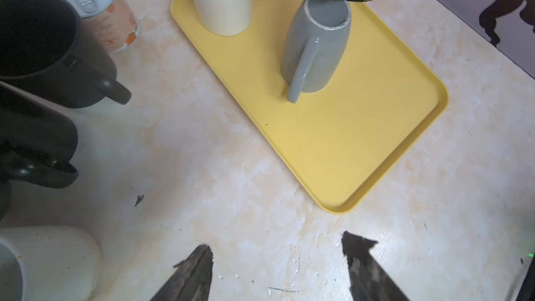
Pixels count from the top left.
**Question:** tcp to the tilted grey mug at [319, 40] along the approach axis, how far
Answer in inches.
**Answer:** Something like 7.7 inches.

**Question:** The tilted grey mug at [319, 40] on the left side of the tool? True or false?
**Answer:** False

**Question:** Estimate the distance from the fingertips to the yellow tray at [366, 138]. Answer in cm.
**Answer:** About 25.4 centimeters from the yellow tray at [366, 138].

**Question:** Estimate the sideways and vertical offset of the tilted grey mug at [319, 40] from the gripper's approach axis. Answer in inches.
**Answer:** Shift 1.9 inches right and 2.6 inches up.

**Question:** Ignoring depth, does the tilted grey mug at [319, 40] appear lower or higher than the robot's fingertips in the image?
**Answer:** The tilted grey mug at [319, 40] is higher in the image.

